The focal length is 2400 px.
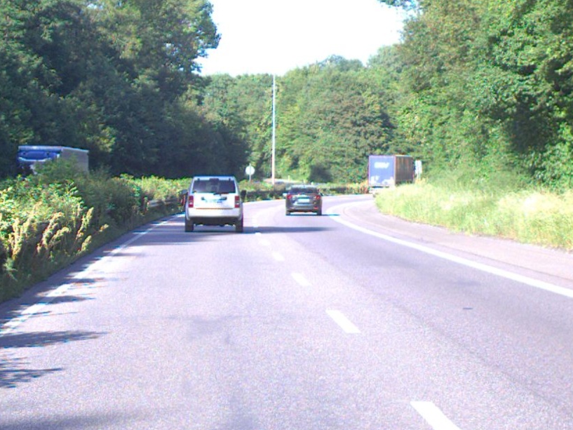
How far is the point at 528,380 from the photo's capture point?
18.8 meters

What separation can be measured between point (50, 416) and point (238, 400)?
1675 millimetres

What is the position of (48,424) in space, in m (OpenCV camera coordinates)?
(-1.49, 1.31, 15.03)

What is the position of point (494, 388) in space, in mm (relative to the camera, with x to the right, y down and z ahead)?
(1537, 1274, 17857)

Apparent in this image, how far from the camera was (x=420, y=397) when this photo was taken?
56.3ft

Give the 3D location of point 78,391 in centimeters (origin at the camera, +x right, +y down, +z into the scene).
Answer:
(-151, 128, 1748)

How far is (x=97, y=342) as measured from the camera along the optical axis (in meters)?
22.6

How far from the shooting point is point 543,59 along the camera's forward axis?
7563cm

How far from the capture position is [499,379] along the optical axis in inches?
732

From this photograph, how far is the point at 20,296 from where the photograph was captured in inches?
1203

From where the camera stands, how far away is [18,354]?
20.6 m

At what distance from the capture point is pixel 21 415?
15.6 metres

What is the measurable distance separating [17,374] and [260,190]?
5559cm

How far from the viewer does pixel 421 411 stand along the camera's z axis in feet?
52.9
